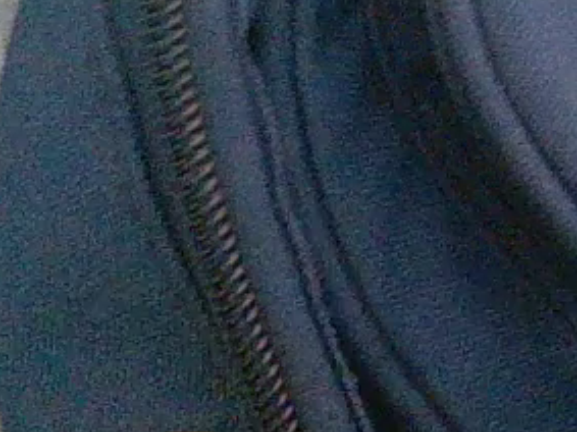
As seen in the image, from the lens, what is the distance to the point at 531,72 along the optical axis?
0.12 metres

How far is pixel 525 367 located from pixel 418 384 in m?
0.02

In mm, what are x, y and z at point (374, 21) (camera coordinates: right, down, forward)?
(13, -29, 118)

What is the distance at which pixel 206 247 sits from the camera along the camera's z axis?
90 millimetres

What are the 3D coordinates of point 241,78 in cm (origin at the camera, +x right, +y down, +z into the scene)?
(-0.5, -1.5, 9.1)

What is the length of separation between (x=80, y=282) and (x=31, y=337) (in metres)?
0.01

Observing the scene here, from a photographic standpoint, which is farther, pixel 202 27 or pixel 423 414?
pixel 423 414

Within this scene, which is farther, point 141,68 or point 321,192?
point 321,192

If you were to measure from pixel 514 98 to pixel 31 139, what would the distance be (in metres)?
0.07

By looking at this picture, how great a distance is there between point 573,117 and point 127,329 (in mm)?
72

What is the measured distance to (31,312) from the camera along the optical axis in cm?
10.8

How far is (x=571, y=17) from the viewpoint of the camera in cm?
12.2

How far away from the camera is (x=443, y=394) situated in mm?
116

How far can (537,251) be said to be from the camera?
0.12 m

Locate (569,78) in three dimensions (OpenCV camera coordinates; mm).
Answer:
(44, -22, 120)

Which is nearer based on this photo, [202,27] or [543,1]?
[202,27]

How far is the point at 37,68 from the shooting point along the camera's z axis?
103 millimetres

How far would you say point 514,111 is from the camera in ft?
0.37

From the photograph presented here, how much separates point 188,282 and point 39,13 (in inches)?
1.52

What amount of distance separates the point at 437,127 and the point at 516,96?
0.041 ft

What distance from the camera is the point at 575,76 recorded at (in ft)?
0.40
